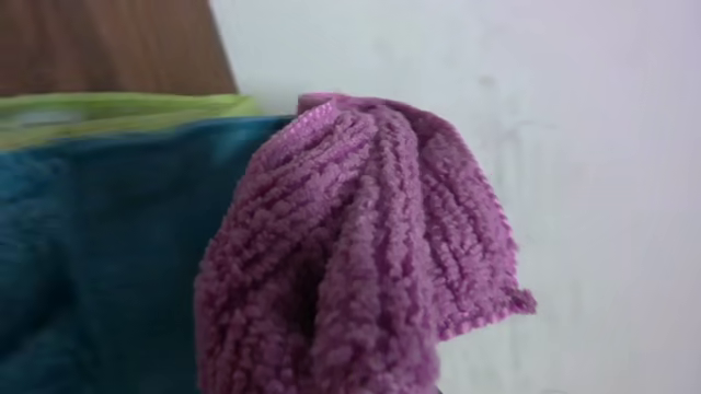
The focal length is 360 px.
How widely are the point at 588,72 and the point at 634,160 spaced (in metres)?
0.059

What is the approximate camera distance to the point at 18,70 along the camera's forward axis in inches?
4.82

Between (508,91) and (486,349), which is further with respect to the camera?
(486,349)

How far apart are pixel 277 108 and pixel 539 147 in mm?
167

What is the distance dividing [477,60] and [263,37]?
133 millimetres

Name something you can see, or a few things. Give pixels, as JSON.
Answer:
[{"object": "cloth", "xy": [362, 241]}]

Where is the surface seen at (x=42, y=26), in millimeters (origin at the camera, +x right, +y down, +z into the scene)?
(-115, -63, 130)

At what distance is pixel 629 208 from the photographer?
0.215 metres

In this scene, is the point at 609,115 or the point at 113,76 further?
the point at 609,115

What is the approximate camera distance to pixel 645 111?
197 mm

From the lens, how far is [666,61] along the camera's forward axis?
188mm

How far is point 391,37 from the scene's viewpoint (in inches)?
8.32

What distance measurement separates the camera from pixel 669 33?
184 mm

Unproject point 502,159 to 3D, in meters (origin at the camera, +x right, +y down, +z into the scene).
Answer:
(0.092, -0.024, 0.220)

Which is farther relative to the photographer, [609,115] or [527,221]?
[527,221]

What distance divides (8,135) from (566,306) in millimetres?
301

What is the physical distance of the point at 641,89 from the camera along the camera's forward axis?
7.62 inches

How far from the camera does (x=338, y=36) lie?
0.218m
